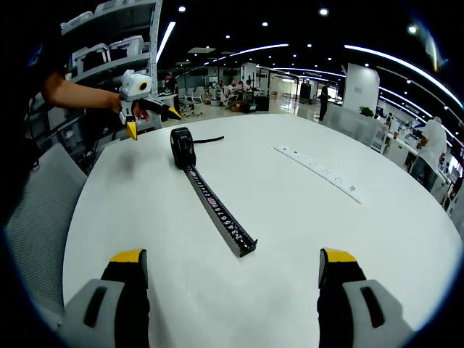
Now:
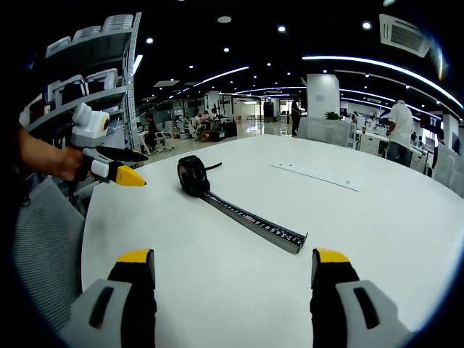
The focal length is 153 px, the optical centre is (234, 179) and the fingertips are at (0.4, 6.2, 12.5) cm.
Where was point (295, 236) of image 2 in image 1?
[246, 237]
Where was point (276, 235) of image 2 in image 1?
[227, 230]
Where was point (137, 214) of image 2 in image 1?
[126, 178]
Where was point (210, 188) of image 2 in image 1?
[196, 162]
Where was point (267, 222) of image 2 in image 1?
[226, 211]
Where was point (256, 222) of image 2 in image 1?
[216, 208]
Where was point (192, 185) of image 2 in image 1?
[178, 157]
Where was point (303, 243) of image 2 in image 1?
[251, 248]
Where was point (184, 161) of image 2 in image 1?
[174, 132]
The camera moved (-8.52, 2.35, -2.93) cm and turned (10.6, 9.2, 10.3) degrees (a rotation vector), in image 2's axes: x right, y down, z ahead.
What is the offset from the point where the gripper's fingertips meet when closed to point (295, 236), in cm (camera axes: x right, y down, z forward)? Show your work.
Same point in image 1: (246, 237)
Lens distortion: too large to triangulate
Estimated depth ≈ 19.7 cm
Right of the camera ≈ 8.8 cm
Down from the camera ≈ 8.1 cm
From the fingertips = (right, down, depth) - fingertips = (8.8, 8.1, 19.7) - (0.4, 6.2, 12.5) = (8.4, 1.9, 7.2) cm
Would closing now pinch that exact spot? no
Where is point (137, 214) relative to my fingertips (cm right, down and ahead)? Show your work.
Same point in image 1: (126, 178)
Lens distortion: too large to triangulate
Estimated depth ≈ 28.1 cm
Right of the camera ≈ -21.3 cm
Down from the camera ≈ 7.7 cm
From the fingertips = (right, down, depth) - fingertips = (-21.3, 7.7, 28.1) - (0.4, 6.2, 12.5) = (-21.7, 1.5, 15.6) cm
Would closing now pinch that exact spot? no
